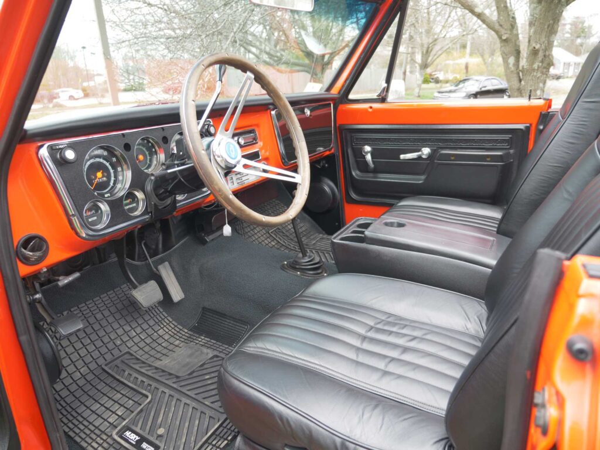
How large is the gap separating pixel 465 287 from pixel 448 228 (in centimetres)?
37

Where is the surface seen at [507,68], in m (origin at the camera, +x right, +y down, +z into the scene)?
(2.09, -1.58, 4.39)

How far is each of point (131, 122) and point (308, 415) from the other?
3.52 ft

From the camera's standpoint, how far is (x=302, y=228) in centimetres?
263

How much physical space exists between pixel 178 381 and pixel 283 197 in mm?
1358

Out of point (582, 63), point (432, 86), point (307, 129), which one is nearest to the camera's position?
point (582, 63)

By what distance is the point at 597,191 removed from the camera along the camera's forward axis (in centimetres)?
71

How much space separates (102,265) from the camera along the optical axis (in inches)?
71.6

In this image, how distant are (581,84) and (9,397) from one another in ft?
6.53

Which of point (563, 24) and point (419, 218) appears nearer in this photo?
point (419, 218)

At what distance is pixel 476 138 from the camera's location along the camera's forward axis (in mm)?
2203

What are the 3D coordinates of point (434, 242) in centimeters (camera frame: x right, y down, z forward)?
(49, 6, 157)

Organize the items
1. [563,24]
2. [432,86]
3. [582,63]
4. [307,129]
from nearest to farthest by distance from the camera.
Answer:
[582,63], [307,129], [432,86], [563,24]

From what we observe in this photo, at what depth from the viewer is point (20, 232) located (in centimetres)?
111

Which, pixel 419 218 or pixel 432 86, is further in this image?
pixel 432 86

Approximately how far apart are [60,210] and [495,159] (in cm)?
193

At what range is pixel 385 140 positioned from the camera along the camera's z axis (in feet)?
8.02

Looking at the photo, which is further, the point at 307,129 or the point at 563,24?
the point at 563,24

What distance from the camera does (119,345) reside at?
171 cm

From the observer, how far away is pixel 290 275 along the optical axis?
2184 millimetres

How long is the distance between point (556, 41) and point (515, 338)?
4.47 metres

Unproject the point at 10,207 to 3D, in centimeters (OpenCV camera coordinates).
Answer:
(-72, -4, 108)

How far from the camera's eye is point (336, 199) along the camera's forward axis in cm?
270
